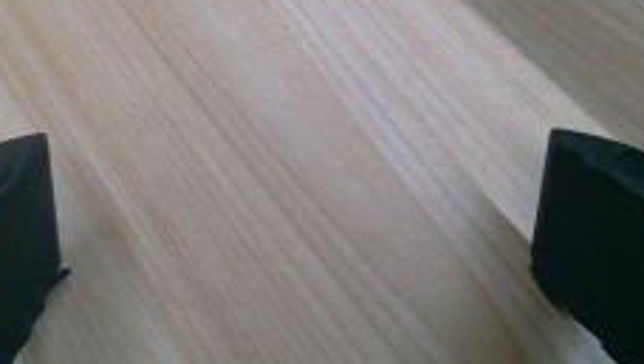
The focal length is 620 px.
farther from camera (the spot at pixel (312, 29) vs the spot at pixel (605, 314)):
the spot at pixel (312, 29)
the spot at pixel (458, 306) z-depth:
10.4 centimeters
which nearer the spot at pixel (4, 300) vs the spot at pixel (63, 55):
the spot at pixel (4, 300)
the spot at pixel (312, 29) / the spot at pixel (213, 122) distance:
2.9 centimeters
